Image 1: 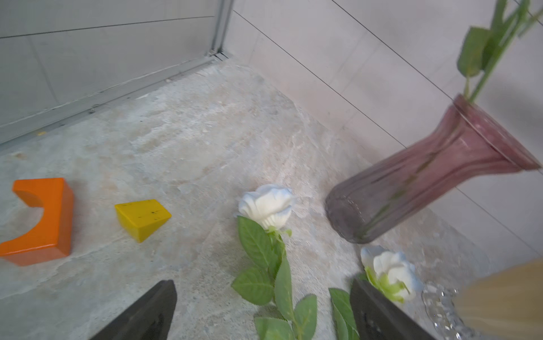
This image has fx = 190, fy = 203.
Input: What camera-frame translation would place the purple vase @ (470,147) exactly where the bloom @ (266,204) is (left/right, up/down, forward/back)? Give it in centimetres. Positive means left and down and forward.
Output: 21, 6, 2
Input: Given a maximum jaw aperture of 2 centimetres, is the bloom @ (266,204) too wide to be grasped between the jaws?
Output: yes
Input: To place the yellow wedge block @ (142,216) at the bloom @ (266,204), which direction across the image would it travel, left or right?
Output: right
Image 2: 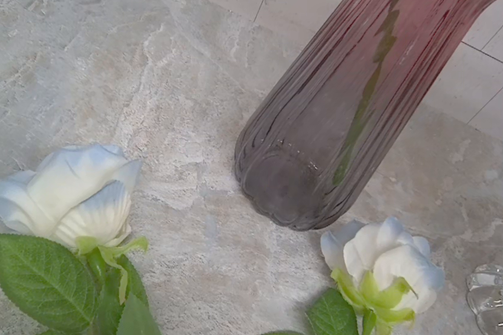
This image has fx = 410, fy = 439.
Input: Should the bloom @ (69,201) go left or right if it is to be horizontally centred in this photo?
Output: right
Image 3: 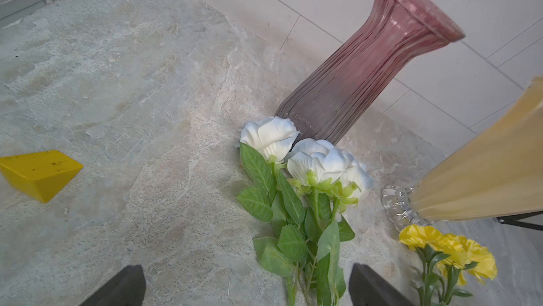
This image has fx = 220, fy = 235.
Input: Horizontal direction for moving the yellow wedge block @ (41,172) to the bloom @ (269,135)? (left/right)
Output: right
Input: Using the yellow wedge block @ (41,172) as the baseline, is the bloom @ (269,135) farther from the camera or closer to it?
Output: farther
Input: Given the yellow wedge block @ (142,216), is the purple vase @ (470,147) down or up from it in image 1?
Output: up
